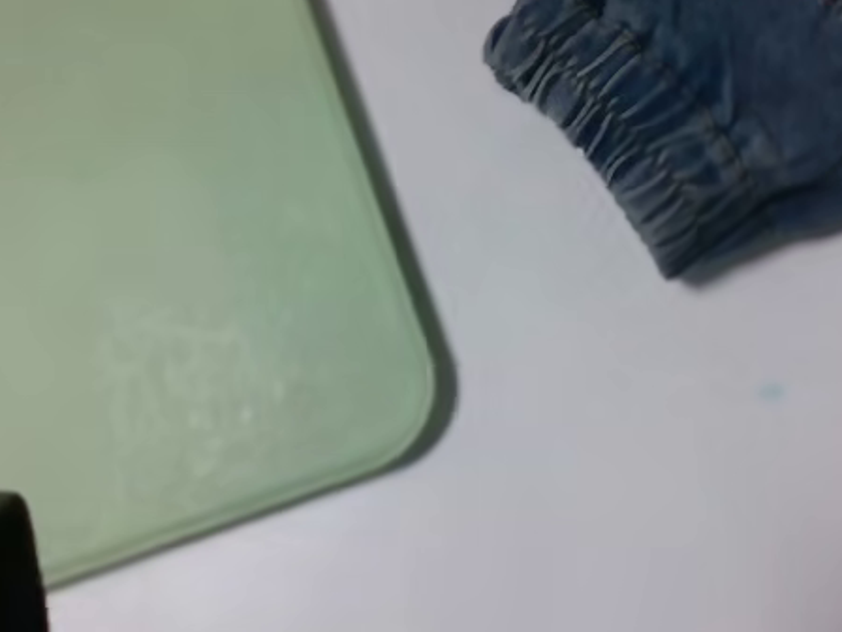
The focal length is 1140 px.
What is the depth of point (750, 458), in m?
0.416
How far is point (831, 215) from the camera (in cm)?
40.7
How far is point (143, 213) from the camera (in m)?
0.462
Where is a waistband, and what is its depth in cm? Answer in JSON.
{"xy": [645, 128], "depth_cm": 37.9}
